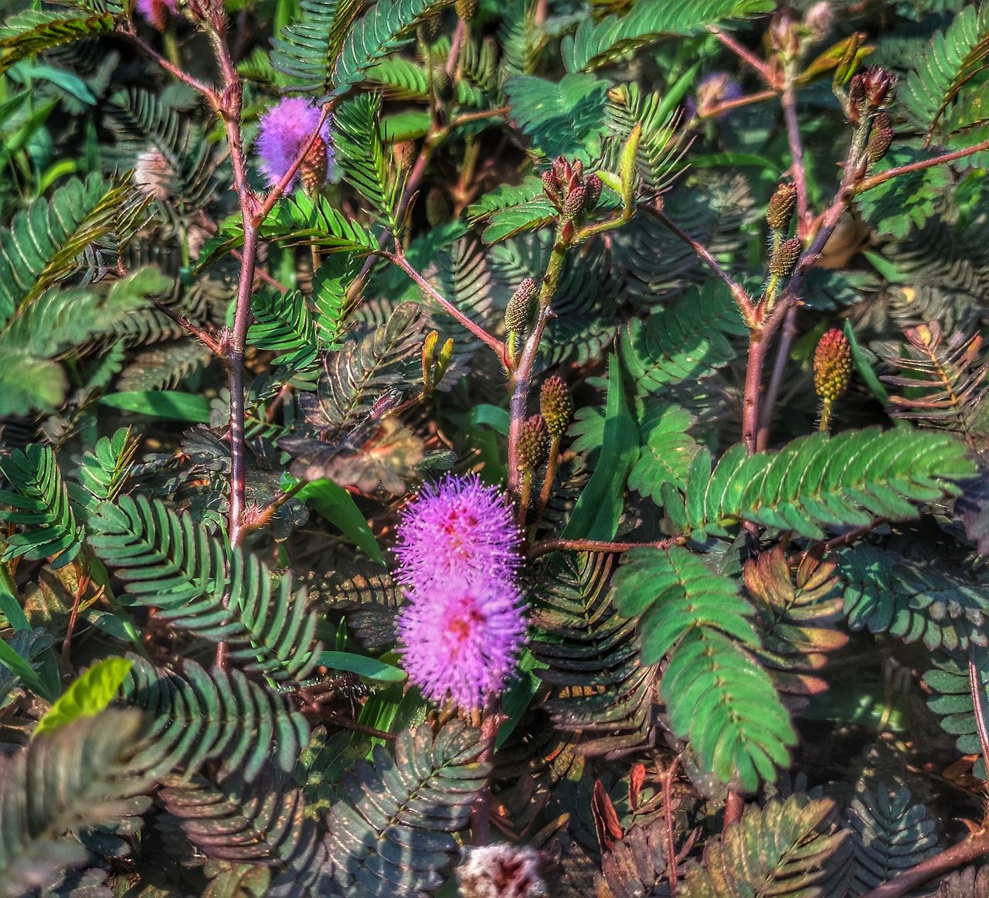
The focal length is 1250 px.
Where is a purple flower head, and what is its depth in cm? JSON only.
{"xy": [462, 637], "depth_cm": 17.5}
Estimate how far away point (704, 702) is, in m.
0.163
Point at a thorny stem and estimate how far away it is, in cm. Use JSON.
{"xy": [529, 359], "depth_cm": 19.6}
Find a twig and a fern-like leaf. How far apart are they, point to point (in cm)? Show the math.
Twig: pixel (599, 546), depth ≈ 18.7 cm
Fern-like leaf: pixel (821, 481), depth ≈ 17.1 cm
Gap across the image ≈ 3.1 cm
Depth gap = 18.7 - 17.1 = 1.6 cm
Total distance = sqrt(gap across the image^2 + depth gap^2) = sqrt(3.1^2 + 1.6^2) = 3.5 cm
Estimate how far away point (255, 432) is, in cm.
22.4
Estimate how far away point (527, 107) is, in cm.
23.9
